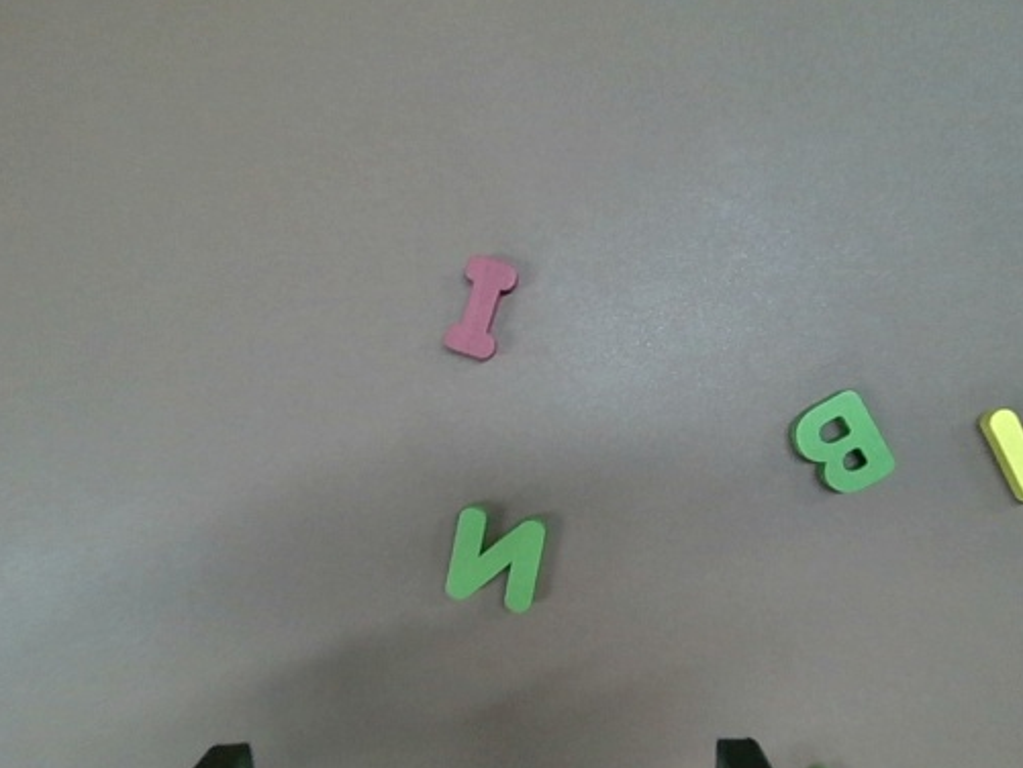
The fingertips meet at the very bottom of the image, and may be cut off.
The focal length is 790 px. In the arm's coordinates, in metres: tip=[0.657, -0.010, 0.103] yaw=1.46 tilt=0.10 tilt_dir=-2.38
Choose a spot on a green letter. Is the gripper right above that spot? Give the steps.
Green letter: at (519, 552)
Going straight down, the gripper lands at: (528, 622)
Gap right in the picture ≈ -0.002 m
Gap up in the picture ≈ 0.025 m
Picture right, in the arm's axes = (cos(yaw), sin(yaw)) = (cos(1.46), sin(1.46)) = (0.111, 0.994)
Picture up, in the arm's axes = (-sin(yaw), cos(yaw)) = (-0.994, 0.111)
Move = gap right * picture right + gap up * picture up = -0.002 * (0.111, 0.994) + 0.025 * (-0.994, 0.111) = (-0.025, 0.001) m
Goal = tip + move = (0.657, -0.010) + (-0.025, 0.001) = (0.632, -0.009) m
Distance to move = sqrt((-0.025)^2 + 0.001^2) = 0.025 m
Lined up (within 0.02 m)? 0.025 >= 0.02, so no
